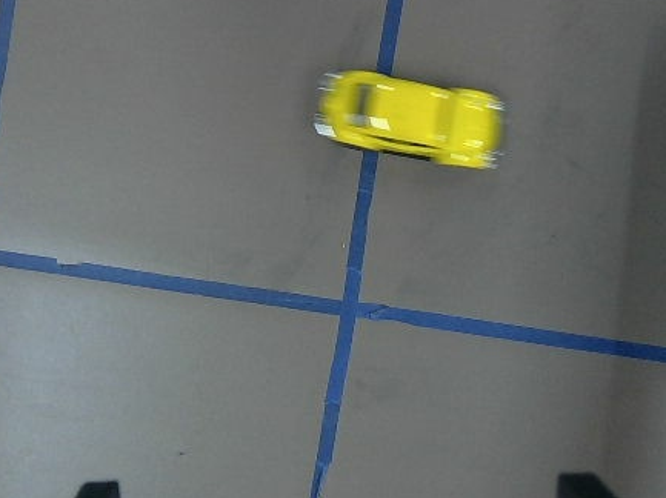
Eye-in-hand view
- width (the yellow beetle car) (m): 0.046
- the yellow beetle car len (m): 0.117
